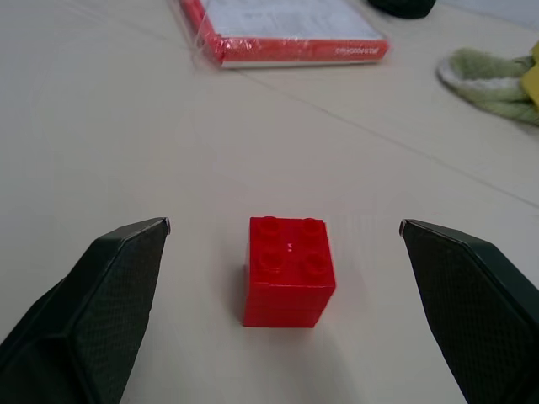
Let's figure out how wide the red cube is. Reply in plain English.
Best guess: 3.2 cm.
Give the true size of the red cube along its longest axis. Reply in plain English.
Around 4.6 cm, longest side.
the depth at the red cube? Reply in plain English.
12.5 cm.
